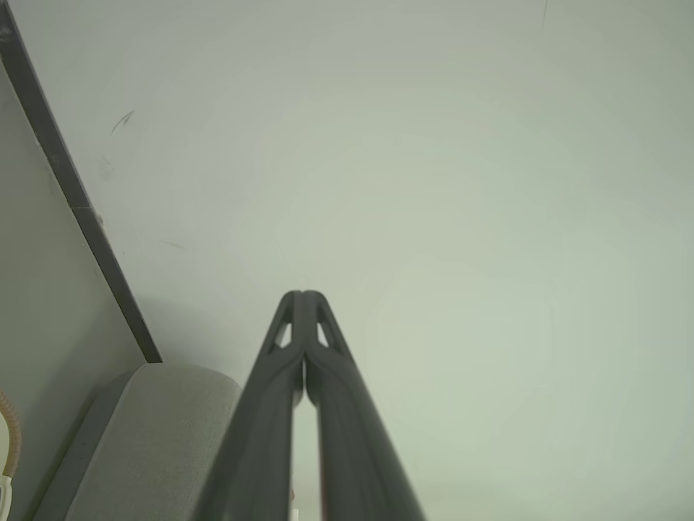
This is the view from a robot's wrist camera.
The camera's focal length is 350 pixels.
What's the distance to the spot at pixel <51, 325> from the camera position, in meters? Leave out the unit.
0.649
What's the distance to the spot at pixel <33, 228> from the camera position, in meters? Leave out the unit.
0.615
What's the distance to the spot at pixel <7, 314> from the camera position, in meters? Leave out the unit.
0.544
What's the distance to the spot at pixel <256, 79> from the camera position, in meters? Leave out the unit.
0.613
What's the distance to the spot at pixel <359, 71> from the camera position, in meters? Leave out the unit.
0.597
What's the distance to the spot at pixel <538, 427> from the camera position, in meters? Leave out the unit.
1.056
